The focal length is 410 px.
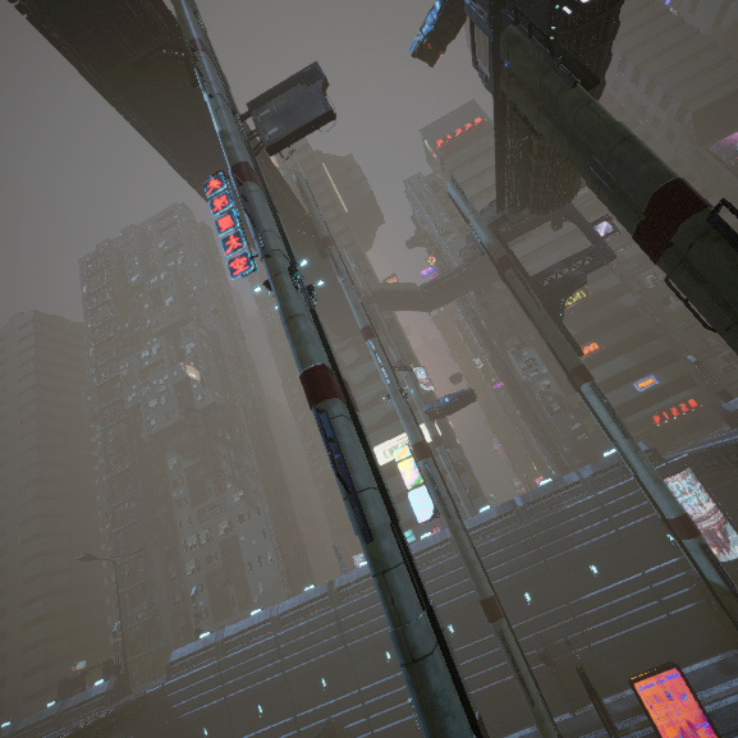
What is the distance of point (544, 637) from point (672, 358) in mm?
30922

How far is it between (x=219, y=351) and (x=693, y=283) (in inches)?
2562

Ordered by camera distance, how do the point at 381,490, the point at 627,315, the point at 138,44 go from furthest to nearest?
the point at 627,315
the point at 138,44
the point at 381,490

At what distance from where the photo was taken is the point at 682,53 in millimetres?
51003

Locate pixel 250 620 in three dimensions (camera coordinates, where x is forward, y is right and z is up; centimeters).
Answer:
(3909, -1098, -2327)

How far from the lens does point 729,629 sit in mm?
27761

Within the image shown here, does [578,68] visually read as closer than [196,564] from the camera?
Yes

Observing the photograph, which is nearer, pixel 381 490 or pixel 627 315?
pixel 381 490

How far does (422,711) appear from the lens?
8424mm

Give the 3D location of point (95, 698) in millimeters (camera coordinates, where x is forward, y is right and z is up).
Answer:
(41099, -26225, -31577)

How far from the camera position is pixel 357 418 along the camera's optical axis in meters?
11.8

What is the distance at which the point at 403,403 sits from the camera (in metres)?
26.7

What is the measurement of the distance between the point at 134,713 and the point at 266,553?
19.4m

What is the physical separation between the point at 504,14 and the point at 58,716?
64.1m

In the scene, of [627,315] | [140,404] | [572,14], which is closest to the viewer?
[572,14]

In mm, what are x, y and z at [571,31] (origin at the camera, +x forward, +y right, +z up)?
(14885, 7666, 12817)

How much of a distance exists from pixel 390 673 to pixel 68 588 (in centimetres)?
6121

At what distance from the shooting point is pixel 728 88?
48.0 meters

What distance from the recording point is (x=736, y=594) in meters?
18.9

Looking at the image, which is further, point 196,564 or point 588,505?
point 196,564

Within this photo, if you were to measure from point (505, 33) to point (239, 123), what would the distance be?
36.0ft

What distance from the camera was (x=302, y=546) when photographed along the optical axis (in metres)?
62.0

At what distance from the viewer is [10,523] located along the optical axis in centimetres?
6886
